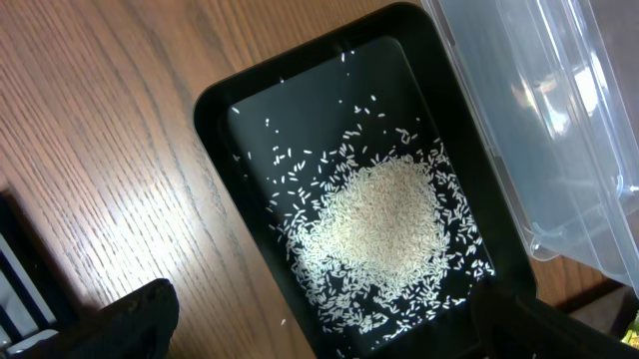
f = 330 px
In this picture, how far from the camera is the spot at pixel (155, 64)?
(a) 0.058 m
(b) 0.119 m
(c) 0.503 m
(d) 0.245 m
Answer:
d
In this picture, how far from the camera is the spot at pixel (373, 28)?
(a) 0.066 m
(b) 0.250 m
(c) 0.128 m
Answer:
b
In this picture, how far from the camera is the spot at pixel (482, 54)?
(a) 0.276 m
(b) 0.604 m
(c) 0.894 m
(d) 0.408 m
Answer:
a
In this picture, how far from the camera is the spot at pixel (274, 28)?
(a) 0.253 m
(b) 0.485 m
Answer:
a
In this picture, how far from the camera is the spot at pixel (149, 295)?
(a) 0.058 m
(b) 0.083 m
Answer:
b
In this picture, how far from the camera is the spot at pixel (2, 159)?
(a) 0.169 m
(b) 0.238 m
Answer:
b
